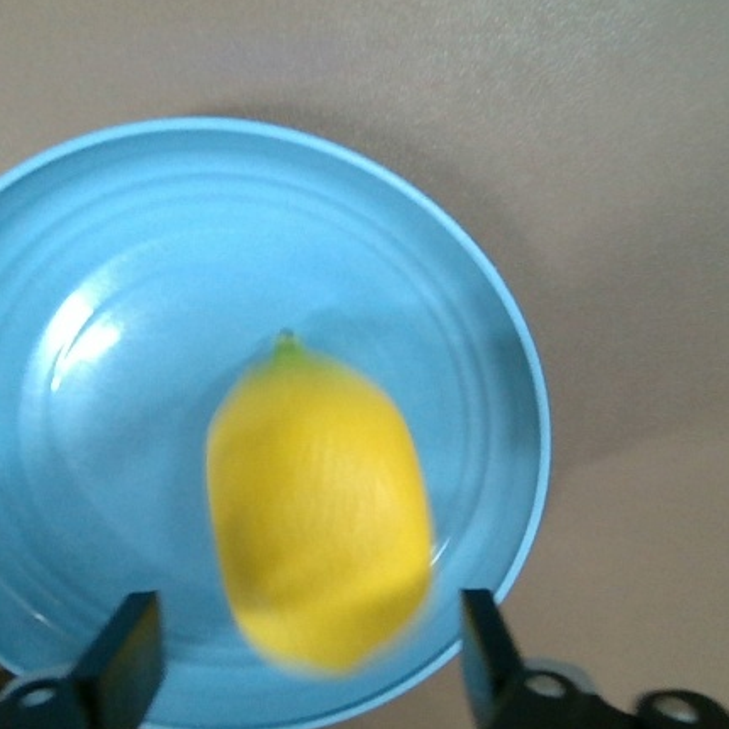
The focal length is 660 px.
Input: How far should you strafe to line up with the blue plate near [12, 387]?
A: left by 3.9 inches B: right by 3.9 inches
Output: A
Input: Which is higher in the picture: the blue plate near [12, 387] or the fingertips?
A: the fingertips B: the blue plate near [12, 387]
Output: B
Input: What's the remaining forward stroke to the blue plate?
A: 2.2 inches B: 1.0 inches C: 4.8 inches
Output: A
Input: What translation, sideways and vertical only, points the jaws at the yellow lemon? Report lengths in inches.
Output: Right by 0.0 inches; up by 0.6 inches.
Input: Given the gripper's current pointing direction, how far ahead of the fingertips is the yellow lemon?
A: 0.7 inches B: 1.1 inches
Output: A
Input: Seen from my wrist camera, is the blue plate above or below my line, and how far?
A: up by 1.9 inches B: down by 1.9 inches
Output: A
